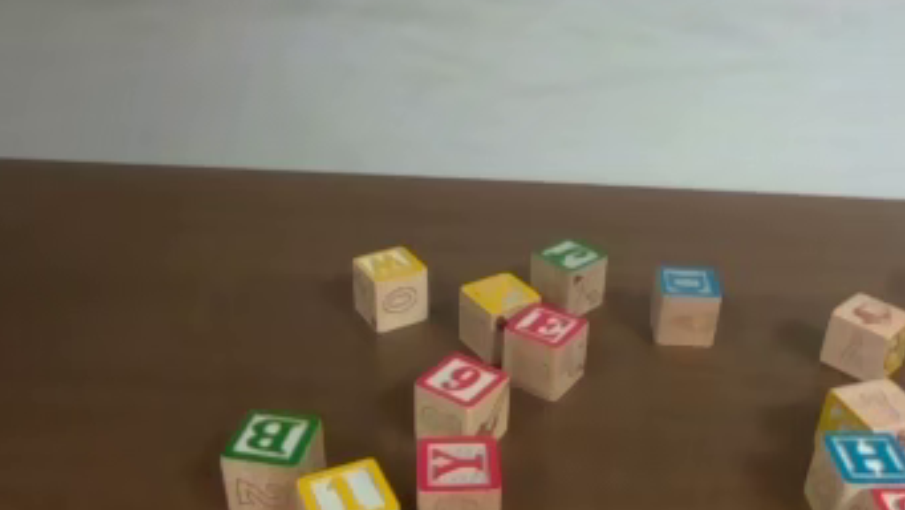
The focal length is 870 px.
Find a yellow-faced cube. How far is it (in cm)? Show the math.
Location: (391, 277)
Edge pixels: (390, 248), (390, 328)
Span in pixels = 328 - 248 = 80 px
Physical span ≈ 4.2 cm
Distance = focal length * physical span / span in pixels = 870 * 4.2 / 80 = 45.7 cm
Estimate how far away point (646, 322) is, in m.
0.465
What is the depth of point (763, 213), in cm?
59.3
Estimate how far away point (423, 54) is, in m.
0.582
